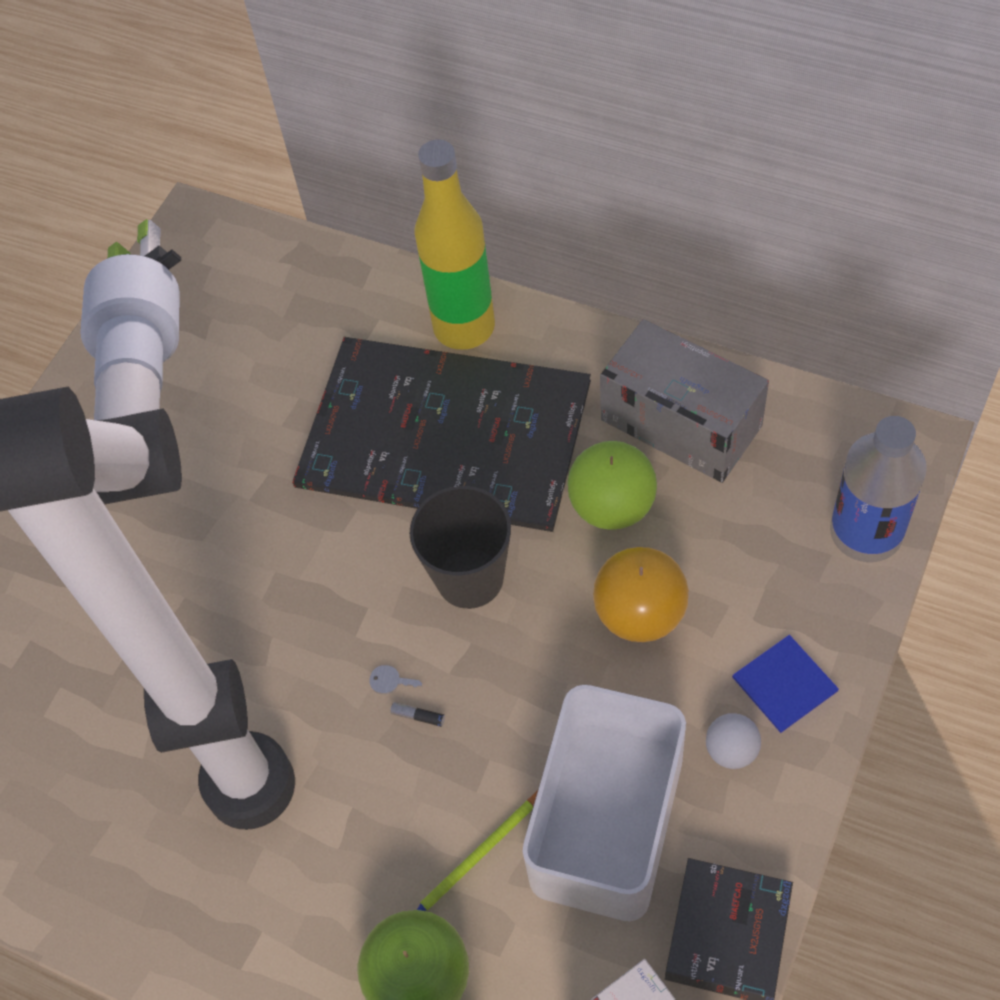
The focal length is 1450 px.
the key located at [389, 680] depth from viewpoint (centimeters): 120
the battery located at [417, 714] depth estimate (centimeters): 117
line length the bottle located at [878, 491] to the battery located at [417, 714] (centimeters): 41
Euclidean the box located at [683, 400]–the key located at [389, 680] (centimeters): 34
